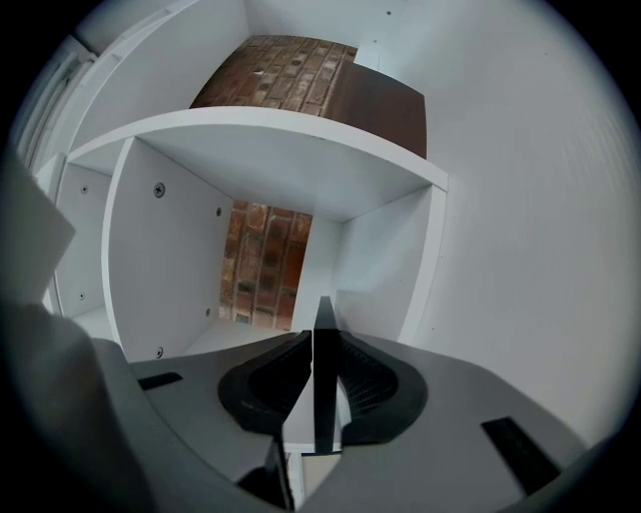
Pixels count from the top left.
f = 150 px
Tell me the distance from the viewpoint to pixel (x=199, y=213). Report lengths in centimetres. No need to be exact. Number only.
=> 17
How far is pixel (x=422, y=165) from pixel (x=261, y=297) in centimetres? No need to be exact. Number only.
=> 40
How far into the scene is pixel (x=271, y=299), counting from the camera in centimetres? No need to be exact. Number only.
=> 37
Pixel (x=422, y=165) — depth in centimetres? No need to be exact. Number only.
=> 8
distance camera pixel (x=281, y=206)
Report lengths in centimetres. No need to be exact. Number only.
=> 27
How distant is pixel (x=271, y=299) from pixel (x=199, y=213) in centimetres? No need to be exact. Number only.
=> 26
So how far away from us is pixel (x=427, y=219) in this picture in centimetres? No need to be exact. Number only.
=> 9
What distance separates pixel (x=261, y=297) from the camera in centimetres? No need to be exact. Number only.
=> 37
